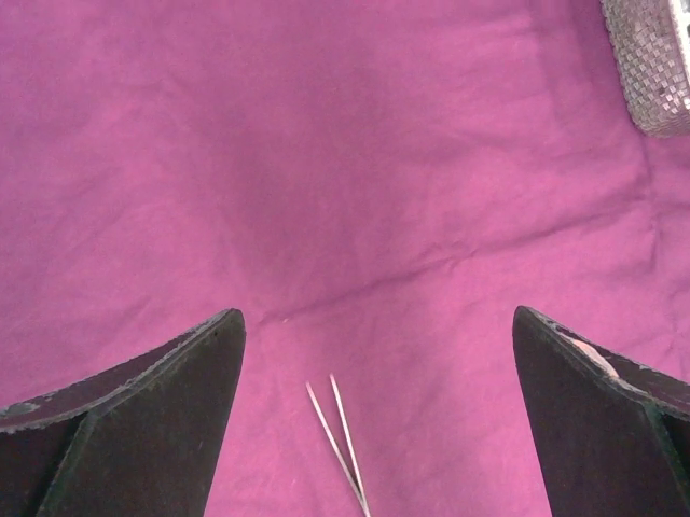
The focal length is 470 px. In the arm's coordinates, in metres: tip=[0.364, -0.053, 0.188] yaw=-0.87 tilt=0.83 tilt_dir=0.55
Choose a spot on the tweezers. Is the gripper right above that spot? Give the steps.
Tweezers: pixel (354, 478)
Going straight down, the gripper lands at: (337, 271)
Gap right in the picture ≈ 0.010 m
Gap up in the picture ≈ -0.152 m
Picture right, in the arm's axes = (cos(yaw), sin(yaw)) = (cos(-0.87), sin(-0.87)) = (0.645, -0.764)
Picture up, in the arm's axes = (-sin(yaw), cos(yaw)) = (0.764, 0.645)
Move = gap right · picture right + gap up · picture up = 0.010 · (0.645, -0.764) + (-0.152) · (0.764, 0.645) = (-0.110, -0.106) m
New position = tip + move = (0.364, -0.053) + (-0.110, -0.106) = (0.254, -0.159) m
Distance to move = √((-0.110)² + (-0.106)²) = 0.153 m
Lined up (within 0.02 m)? 0.153 ≥ 0.02, so no
